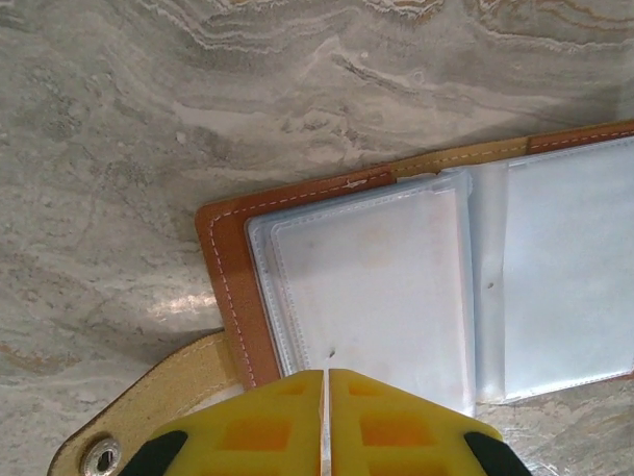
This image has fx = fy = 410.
What's the camera depth reading for the spot at pixel x=507, y=274? A rough figure will do.
Answer:
13 cm
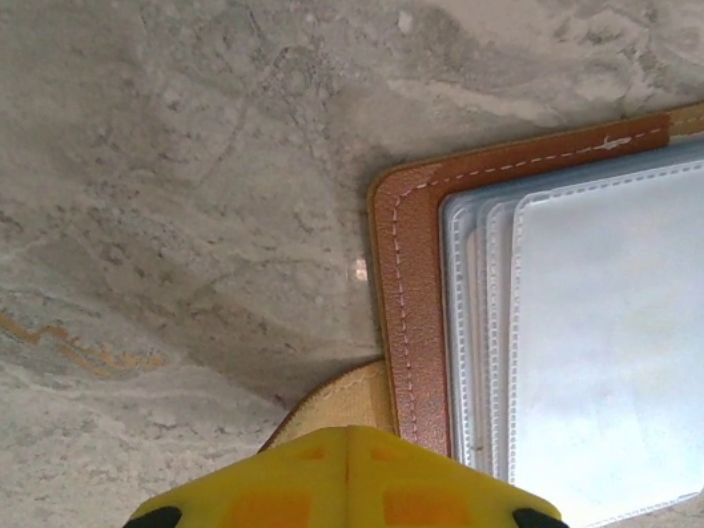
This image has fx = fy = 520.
What's the camera depth reading for the spot at pixel x=257, y=67? A rough figure will do.
Answer:
8 cm
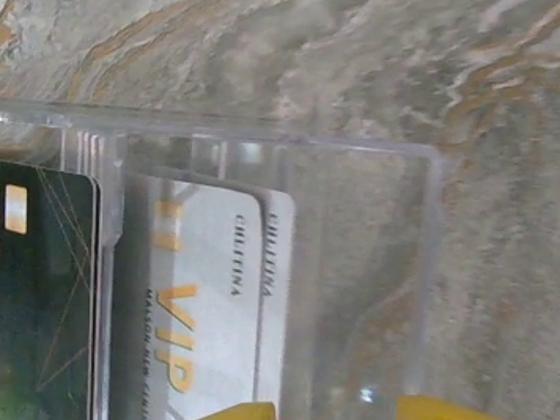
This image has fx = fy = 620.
What's the camera depth reading for the spot at pixel x=302, y=49? A rough figure will do.
Answer:
18 cm
